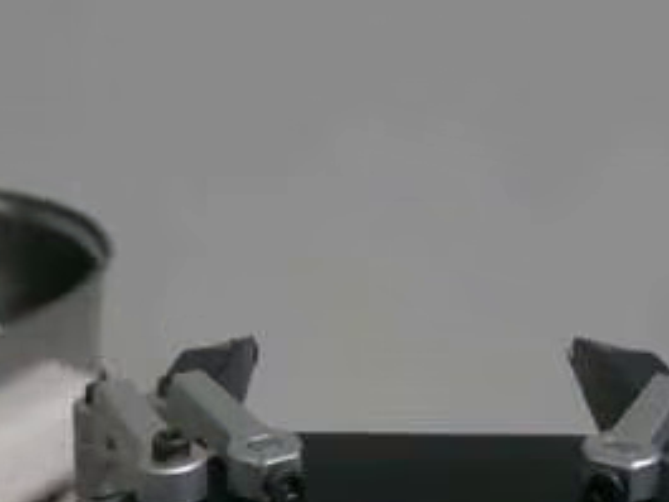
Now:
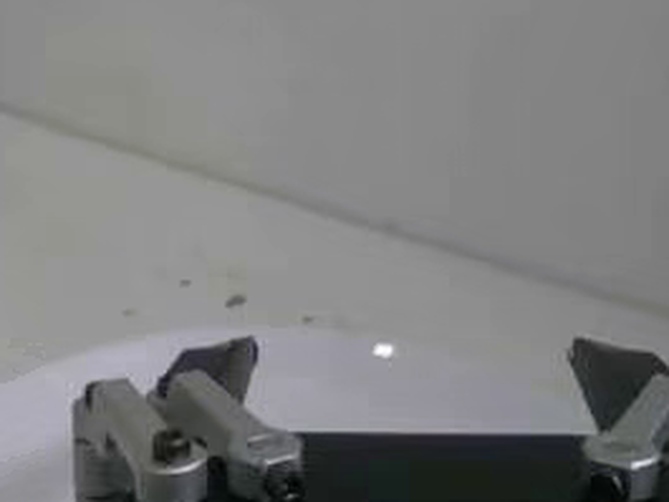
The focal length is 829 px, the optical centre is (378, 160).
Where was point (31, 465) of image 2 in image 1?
out of view
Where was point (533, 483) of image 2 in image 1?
on the gripper
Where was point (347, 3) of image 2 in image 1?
[546, 332]
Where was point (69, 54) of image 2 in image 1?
[269, 397]
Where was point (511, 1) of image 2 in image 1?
out of view
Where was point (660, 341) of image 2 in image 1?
out of view
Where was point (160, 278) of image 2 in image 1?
out of view
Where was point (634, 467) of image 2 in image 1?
on the gripper
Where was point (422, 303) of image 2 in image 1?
out of view
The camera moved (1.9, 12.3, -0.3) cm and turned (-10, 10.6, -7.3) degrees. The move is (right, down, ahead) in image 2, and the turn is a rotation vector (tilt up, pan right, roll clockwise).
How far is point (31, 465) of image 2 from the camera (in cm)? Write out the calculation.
Match in image 1: out of view, so can't triangulate
Estimated depth ≈ 27.3 cm
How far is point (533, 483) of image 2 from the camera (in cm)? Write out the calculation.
Match in image 1: it moves with the camera, so can't triangulate
Estimated depth ≈ 15.1 cm
